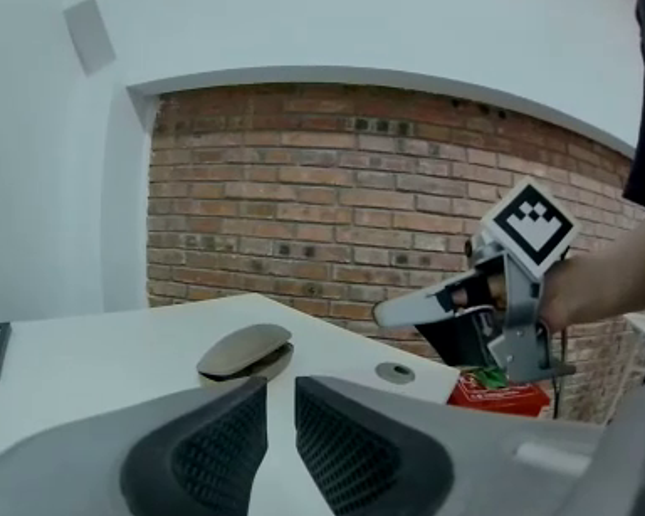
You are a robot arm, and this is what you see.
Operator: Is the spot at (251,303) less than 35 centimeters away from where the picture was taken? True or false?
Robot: false
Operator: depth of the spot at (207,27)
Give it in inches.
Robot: Approximately 21.1 inches.
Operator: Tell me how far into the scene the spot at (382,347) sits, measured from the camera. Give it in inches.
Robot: Close to 20.0 inches.
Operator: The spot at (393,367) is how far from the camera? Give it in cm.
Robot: Around 42.7 centimeters.
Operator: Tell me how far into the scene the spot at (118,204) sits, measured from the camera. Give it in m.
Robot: Close to 0.636 meters.
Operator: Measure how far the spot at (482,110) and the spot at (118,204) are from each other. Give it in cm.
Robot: 126.2 centimeters or so.
